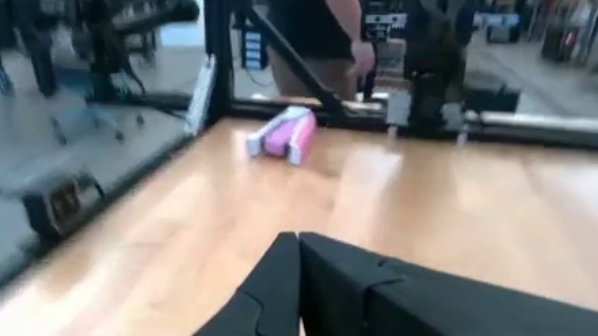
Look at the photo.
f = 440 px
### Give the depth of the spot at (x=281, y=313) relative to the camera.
around 0.066 meters

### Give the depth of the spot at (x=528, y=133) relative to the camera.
around 0.708 meters

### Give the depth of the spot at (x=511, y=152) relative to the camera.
around 0.650 meters

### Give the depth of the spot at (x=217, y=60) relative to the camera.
around 0.775 meters

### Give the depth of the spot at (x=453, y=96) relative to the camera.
around 0.694 meters

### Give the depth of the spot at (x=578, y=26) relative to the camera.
around 4.044 meters

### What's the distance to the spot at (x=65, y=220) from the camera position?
around 0.410 meters

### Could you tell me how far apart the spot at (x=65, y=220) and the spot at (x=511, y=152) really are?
around 0.580 meters

